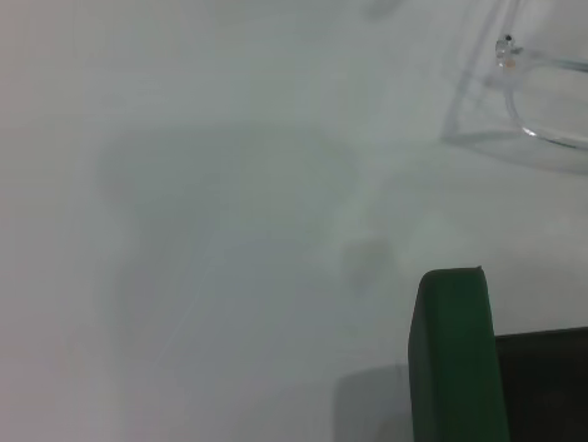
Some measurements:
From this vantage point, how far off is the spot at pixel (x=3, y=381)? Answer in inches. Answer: About 11.5 inches
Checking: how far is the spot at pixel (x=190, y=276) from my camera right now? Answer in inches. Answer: About 11.9 inches
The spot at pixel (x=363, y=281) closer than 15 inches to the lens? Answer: Yes
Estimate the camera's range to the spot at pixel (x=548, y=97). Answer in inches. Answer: About 12.5 inches
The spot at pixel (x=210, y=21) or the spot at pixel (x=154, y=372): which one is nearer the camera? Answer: The spot at pixel (x=154, y=372)
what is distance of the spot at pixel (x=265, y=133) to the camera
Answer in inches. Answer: About 12.9 inches
